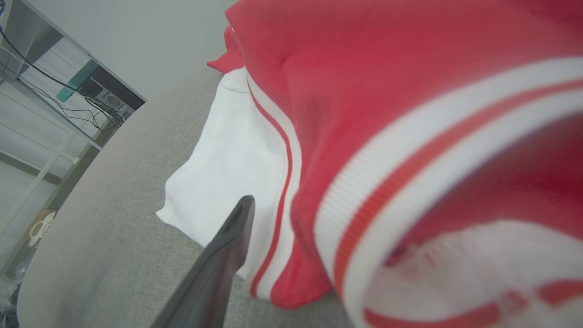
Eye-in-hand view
[request] Looking at this photo, is the spot at pixel column 97, row 38 farther from the camera than the spot at pixel column 215, row 135? Return a boolean.
[reply] True
[request] What depth would a depth sensor at the camera report for the spot at pixel column 170, row 35?
[reply] About 68 centimetres.
[request] Need depth of the spot at pixel column 163, row 69 from the camera.
[reply] About 80 centimetres.
[request] In terms of depth, which comes first from the camera: the spot at pixel column 101, row 64 or the spot at pixel column 68, row 86?
[reply] The spot at pixel column 101, row 64.
